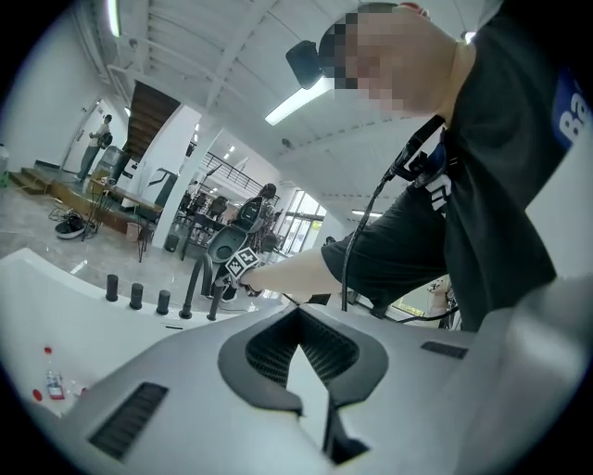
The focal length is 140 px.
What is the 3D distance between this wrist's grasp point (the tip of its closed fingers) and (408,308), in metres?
5.60

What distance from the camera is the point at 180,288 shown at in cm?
134.2

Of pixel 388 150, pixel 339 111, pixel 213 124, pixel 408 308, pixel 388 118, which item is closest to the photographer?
pixel 388 118

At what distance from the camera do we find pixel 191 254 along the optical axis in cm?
250.6

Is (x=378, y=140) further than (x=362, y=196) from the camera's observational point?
No

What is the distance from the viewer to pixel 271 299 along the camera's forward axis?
2397 mm

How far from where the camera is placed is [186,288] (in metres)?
1.42

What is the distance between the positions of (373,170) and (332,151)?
0.89 meters

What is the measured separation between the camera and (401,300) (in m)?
3.77

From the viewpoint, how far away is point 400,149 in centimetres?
165.2

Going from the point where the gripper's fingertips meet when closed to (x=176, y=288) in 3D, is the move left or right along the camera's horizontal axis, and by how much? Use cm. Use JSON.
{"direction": "left", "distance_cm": 146.2}

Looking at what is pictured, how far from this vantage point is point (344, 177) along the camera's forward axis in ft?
10.12

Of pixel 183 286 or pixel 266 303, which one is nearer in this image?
pixel 183 286

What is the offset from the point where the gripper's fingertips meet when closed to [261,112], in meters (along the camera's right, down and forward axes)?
(-0.657, -2.274, 1.881)

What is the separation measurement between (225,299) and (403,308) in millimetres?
5173

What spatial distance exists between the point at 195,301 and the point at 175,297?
224 millimetres

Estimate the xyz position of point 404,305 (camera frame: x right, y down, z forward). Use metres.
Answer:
(3.512, 2.290, 3.699)

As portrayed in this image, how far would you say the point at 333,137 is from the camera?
6.553ft

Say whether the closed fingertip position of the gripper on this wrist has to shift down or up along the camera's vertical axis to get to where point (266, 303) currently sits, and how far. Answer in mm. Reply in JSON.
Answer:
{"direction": "down", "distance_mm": 1064}

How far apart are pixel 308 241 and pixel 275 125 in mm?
4161

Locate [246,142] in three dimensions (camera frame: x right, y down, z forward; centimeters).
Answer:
(-113.9, -206.4, 263.8)

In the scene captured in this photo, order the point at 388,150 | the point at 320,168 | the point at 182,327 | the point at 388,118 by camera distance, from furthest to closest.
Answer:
the point at 320,168
the point at 388,150
the point at 388,118
the point at 182,327

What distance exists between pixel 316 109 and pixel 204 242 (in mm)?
3059

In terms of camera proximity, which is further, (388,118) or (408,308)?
(408,308)

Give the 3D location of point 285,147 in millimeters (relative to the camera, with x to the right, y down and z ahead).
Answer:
(-271, -1976, 2822)

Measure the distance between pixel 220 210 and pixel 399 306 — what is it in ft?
20.39

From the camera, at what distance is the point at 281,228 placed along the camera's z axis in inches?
254.91
